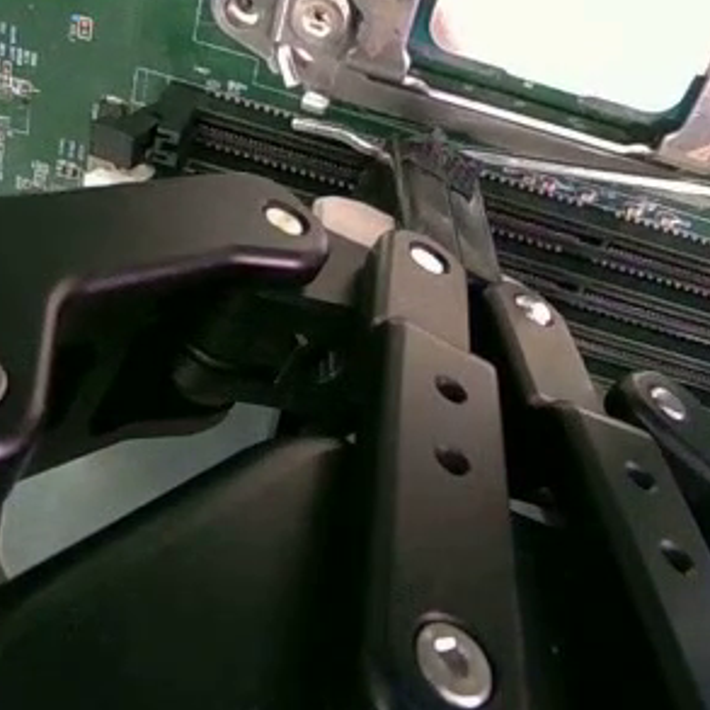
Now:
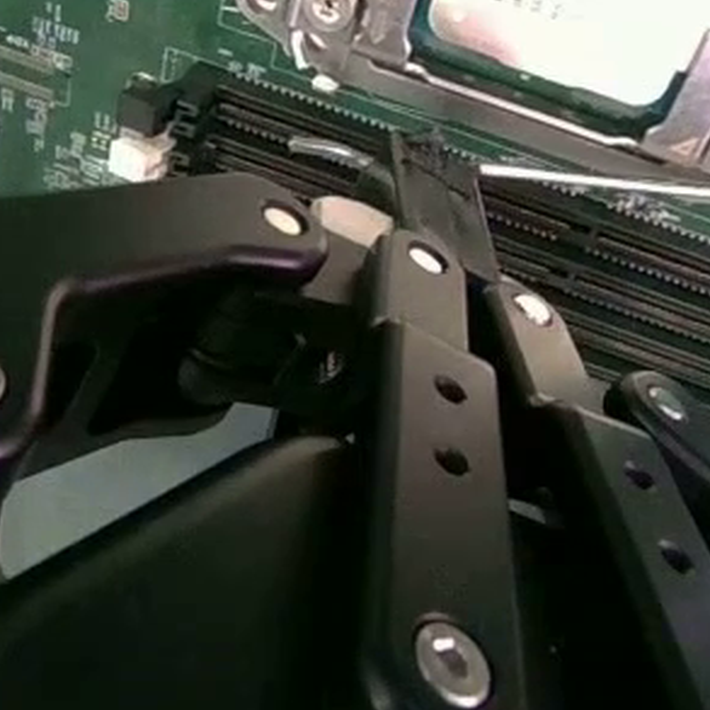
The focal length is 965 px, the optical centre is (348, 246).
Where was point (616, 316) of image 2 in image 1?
[626, 326]
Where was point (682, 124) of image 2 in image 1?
[700, 130]
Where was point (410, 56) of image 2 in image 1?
[409, 69]
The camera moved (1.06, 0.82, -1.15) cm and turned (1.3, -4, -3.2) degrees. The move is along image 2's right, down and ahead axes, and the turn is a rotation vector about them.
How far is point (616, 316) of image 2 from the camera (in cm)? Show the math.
In image 1: (626, 326)
Lens distortion: small
Without the rotation = (626, 326) rotated by (-1.3, 4, 3.2) degrees = (696, 368)
Disparity in x = 696 − 616 = 80 px
Pixels from centre = 696 − 348 = 348 px
Depth = (focal length × move right − pixels from centre × move ahead) ÷ disparity = (965 × 1.06 − 348 × (-1.15)) ÷ 80 = (1022.9 − (-400.2)) ÷ 80 = 1423.1 ÷ 80 = 17.8 cm
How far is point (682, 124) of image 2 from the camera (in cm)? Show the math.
In image 1: (700, 130)
Lens distortion: small
Without the rotation = (700, 130) rotated by (-1.3, 4, 3.2) degrees = (783, 171)
Disparity in x = 783 − 682 = 101 px
Pixels from centre = 783 − 348 = 435 px
Depth = (focal length × move right − pixels from centre × move ahead) ÷ disparity = (965 × 1.06 − 435 × (-1.15)) ÷ 101 = (1022.9 − (-500.25)) ÷ 101 = 1523.15 ÷ 101 = 15.1 cm
